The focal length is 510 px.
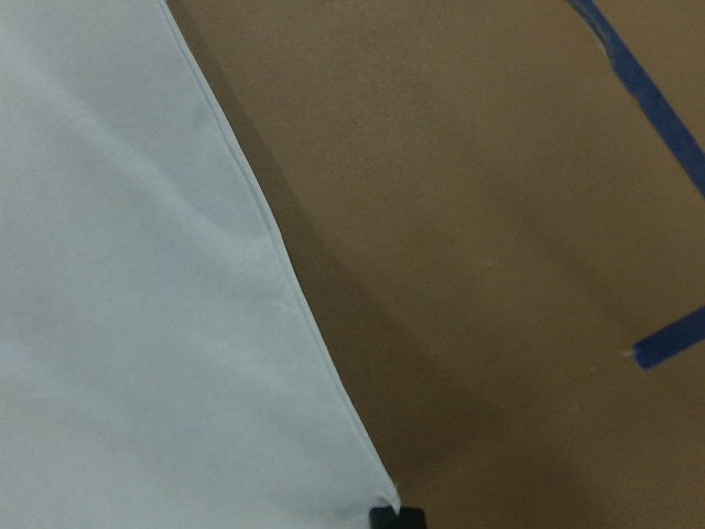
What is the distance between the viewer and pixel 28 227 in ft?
0.750

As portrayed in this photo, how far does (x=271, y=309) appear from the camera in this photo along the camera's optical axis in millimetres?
209

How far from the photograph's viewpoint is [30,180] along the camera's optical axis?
0.764 feet

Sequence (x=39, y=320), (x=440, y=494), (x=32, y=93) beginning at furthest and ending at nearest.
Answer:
(x=32, y=93), (x=39, y=320), (x=440, y=494)

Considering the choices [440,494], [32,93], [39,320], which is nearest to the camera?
[440,494]

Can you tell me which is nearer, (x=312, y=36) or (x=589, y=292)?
(x=589, y=292)

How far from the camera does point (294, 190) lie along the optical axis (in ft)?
0.710

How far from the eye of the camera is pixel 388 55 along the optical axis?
0.221 meters

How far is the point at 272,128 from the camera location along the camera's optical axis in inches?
8.76

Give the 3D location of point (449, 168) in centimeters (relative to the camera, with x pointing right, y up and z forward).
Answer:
(3.9, 3.9, 20.9)

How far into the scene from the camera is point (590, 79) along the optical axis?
0.682ft

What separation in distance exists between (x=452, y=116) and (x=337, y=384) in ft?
0.391

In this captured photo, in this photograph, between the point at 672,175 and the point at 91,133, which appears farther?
the point at 91,133

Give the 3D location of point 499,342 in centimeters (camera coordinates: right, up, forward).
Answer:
(5.6, -3.0, 19.6)

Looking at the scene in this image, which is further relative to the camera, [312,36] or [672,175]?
[312,36]

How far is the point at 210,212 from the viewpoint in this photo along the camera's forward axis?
0.718 feet

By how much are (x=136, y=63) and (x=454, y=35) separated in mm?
146

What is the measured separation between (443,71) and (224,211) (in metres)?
0.111

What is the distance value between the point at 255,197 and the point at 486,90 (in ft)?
0.351

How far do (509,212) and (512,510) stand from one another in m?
0.112

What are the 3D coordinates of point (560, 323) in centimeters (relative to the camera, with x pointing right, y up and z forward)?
(7.9, -2.3, 19.4)

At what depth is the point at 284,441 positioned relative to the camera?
19.6 cm

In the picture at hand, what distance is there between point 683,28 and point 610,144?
5.9cm
